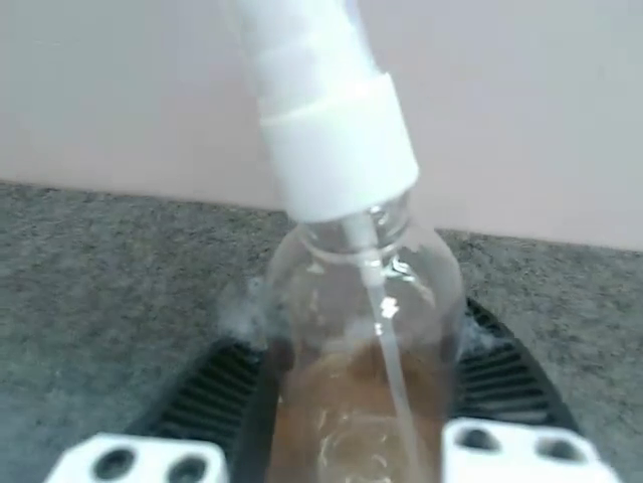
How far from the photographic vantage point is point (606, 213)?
21.2 cm

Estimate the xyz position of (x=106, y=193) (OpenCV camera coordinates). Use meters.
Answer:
(-0.125, -0.027, 0.265)

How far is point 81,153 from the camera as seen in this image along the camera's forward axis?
262 millimetres

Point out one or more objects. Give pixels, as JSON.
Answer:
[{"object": "capped bottle", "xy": [362, 332]}]

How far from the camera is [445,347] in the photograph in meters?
0.100

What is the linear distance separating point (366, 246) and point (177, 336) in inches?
5.11

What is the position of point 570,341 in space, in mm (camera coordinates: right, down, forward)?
(100, 40, 182)

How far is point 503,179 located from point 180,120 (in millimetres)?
160

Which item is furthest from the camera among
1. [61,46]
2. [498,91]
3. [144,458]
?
[61,46]

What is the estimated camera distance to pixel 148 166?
25.7 centimetres

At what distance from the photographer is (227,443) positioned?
0.277ft

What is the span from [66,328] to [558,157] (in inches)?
8.92

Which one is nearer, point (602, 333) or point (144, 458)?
point (144, 458)

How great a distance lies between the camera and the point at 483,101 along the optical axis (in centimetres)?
18.8

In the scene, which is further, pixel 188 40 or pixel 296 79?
pixel 188 40

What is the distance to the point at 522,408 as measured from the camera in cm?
8.4

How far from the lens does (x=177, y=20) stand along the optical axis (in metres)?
0.193

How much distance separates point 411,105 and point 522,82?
0.044 metres
